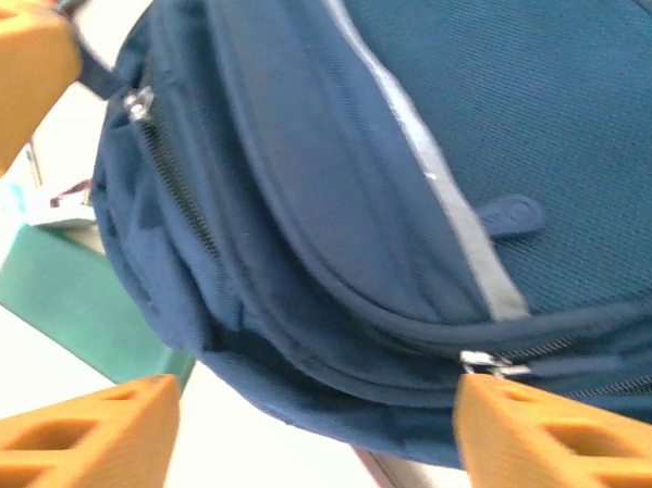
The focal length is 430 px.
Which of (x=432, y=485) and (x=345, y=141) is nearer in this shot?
(x=345, y=141)

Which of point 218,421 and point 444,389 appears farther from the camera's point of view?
point 218,421

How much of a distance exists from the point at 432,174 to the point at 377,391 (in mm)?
68

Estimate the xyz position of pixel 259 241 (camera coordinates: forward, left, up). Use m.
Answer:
(0.129, 0.020, 0.001)

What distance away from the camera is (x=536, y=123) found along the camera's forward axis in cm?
15.1

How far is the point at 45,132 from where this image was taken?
0.404m

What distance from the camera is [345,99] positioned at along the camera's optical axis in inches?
5.75

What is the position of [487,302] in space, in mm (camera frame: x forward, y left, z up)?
(118, -44, -16)

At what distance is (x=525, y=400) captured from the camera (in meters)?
0.080

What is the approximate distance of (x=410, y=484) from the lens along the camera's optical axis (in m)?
0.222

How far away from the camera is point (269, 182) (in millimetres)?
127

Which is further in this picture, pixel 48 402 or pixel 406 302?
pixel 48 402

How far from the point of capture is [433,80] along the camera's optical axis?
166 millimetres

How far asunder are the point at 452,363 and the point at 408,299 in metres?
0.024

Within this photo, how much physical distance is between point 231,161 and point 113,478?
0.095m

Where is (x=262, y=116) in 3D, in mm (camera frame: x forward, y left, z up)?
(136, 20, 41)

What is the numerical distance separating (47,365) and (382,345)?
317 mm

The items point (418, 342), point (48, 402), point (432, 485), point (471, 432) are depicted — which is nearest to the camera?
point (471, 432)

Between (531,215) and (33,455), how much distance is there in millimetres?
135

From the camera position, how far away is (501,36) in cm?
16.7

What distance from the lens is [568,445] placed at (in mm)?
74

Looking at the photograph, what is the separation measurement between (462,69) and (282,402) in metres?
0.139

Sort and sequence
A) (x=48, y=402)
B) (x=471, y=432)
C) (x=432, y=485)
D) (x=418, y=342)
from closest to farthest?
1. (x=471, y=432)
2. (x=418, y=342)
3. (x=432, y=485)
4. (x=48, y=402)
